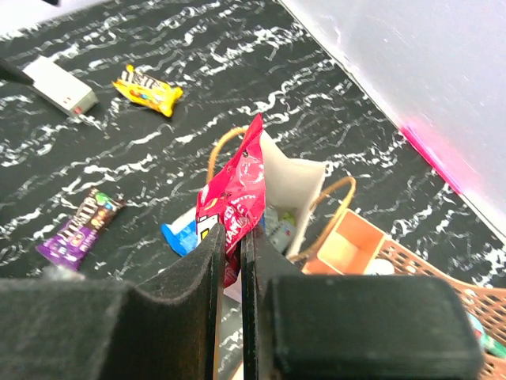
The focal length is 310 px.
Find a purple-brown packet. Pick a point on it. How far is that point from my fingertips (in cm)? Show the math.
Where the fingertips would meet: pixel (236, 228), depth ≈ 14.9 cm
Purple-brown packet: pixel (66, 249), depth ≈ 43.9 cm
Ahead = object depth - fingertip depth = 43.9 - 14.9 = 29.0 cm
Right of the fingertips ≈ -25.9 cm
Down from the fingertips ≈ 6.4 cm
Distance = √(ahead² + right² + down²) = √(29.0² + (-25.9)² + 6.4²) = 39.4 cm
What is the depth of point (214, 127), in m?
0.560
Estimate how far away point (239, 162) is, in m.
0.164
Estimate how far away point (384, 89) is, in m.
0.602
